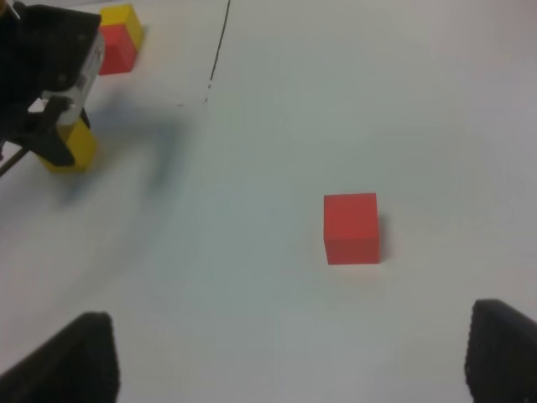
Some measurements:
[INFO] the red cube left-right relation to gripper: Right.
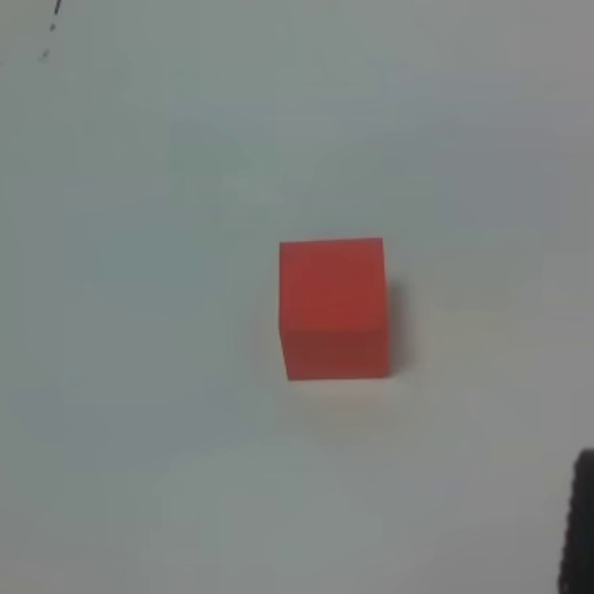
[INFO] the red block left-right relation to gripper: Right.
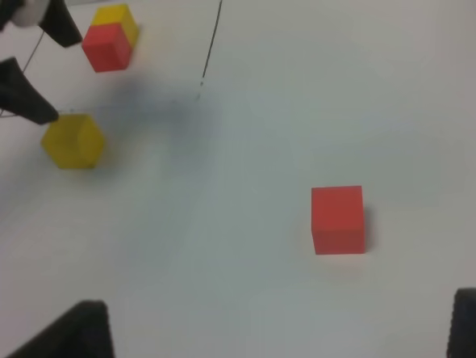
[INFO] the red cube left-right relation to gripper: Right.
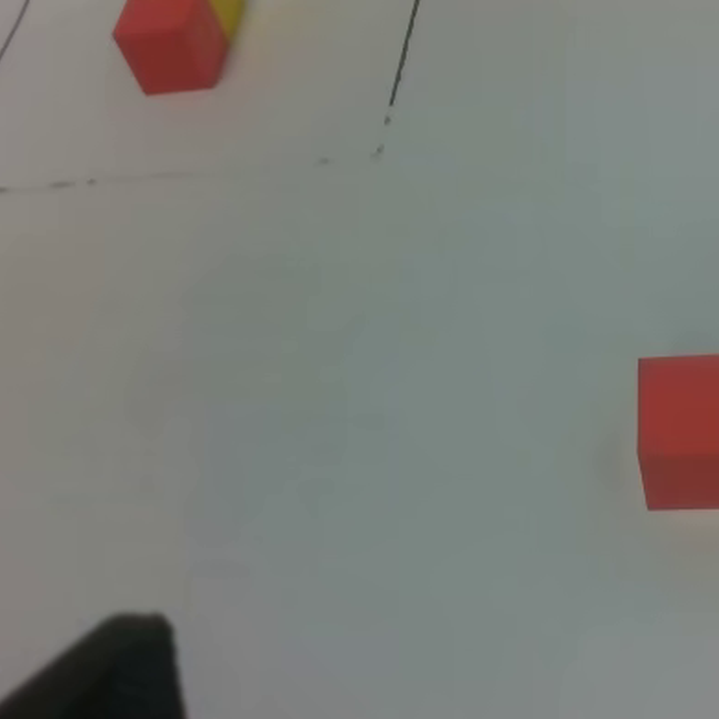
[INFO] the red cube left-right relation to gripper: Right.
